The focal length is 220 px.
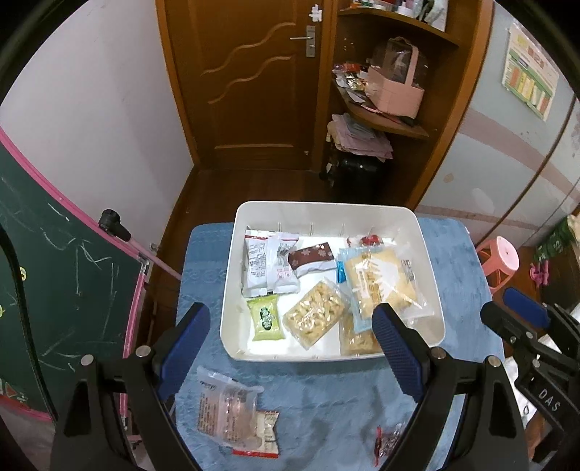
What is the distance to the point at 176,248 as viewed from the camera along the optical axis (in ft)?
3.879

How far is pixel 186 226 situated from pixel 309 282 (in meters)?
1.117

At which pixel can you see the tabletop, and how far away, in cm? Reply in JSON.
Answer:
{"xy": [326, 399], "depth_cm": 27.9}

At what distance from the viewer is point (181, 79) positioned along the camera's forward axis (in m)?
0.923

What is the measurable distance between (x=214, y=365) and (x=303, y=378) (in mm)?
142

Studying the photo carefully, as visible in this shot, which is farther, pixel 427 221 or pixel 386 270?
pixel 427 221

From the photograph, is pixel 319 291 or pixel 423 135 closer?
pixel 319 291

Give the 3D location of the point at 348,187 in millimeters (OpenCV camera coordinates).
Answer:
(324, -312, 1132)

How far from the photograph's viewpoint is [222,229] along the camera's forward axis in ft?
1.435

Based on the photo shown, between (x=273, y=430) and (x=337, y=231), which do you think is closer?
(x=273, y=430)

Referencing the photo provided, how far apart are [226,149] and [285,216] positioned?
4.090 feet

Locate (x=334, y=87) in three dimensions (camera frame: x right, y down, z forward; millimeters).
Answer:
(247, -842, 956)

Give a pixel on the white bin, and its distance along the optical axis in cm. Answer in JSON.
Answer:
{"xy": [431, 290], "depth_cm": 29.4}

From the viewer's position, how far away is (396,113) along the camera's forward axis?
0.678 meters

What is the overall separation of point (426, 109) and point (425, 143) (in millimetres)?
138

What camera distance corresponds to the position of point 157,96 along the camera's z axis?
0.830 meters

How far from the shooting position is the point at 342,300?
338 millimetres

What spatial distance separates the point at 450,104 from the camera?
470 millimetres

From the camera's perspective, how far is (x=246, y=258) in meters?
0.386
